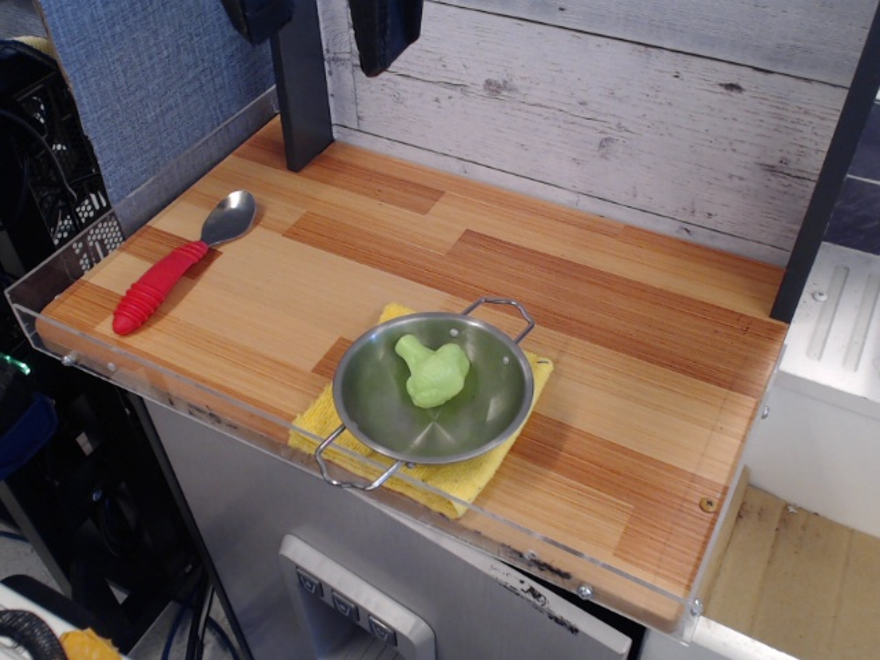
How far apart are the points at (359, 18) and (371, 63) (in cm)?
1.8
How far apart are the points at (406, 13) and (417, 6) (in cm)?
0.6
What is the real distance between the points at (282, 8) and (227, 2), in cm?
2.5
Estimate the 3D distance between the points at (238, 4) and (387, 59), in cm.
6.3
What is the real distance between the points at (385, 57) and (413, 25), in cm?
2.0
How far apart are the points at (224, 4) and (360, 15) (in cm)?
6.5
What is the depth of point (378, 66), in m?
0.290
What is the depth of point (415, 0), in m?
0.290
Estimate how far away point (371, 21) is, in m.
0.275
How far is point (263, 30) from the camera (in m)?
0.320
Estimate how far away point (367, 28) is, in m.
0.279
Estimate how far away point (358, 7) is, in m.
0.274
